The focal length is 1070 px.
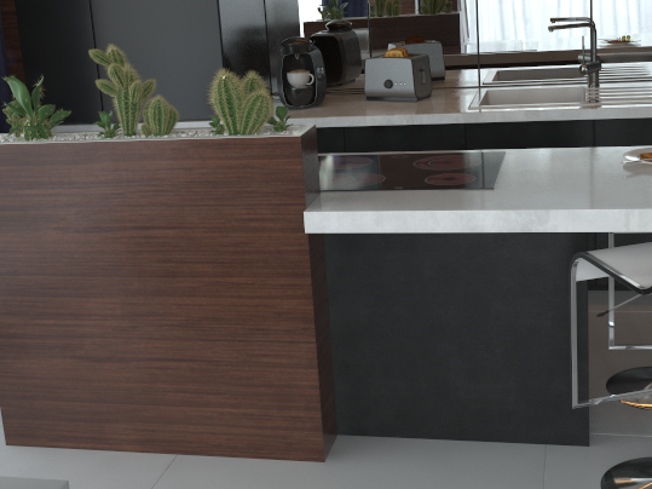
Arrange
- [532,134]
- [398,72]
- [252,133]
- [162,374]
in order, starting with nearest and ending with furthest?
[252,133] → [162,374] → [532,134] → [398,72]

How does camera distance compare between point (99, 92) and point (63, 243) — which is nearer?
point (63, 243)

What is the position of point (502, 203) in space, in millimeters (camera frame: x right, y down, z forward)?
(465, -108, 2829)

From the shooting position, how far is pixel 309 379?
3.06m

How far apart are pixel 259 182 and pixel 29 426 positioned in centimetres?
112

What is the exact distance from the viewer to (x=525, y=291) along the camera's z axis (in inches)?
119

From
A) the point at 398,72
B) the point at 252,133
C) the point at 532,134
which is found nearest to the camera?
the point at 252,133

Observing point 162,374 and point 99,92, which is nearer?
point 162,374

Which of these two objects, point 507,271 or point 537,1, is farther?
point 537,1

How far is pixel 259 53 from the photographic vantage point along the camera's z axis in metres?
4.93

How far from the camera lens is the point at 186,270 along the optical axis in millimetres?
3051

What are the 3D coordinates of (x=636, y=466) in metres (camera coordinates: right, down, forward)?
(0.85, 0.61, 2.97)

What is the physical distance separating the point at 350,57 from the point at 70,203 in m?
2.23

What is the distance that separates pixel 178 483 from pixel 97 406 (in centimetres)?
38

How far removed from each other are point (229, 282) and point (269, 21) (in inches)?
91.0

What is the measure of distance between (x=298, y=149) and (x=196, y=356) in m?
0.70

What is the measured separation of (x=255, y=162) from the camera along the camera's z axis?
2911mm

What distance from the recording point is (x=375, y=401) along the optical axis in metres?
3.23

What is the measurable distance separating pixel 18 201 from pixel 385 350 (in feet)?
3.82

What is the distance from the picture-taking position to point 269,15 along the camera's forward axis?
5.02 meters

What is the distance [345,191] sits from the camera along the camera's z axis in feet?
10.1

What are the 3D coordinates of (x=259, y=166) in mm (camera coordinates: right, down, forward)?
(-182, -214, 2912)

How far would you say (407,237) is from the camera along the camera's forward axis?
306cm
